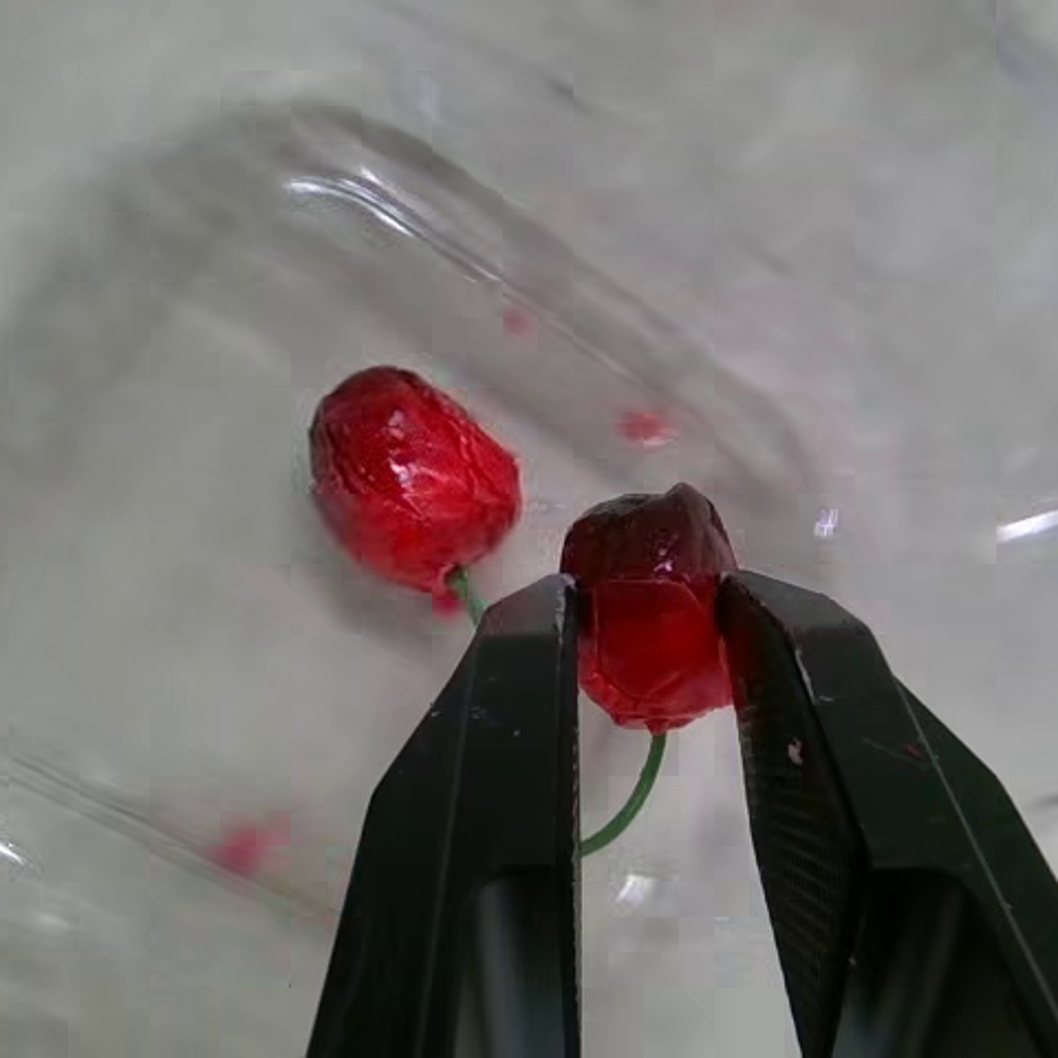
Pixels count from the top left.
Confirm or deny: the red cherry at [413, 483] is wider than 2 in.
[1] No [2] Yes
1
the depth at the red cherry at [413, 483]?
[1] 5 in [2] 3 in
1
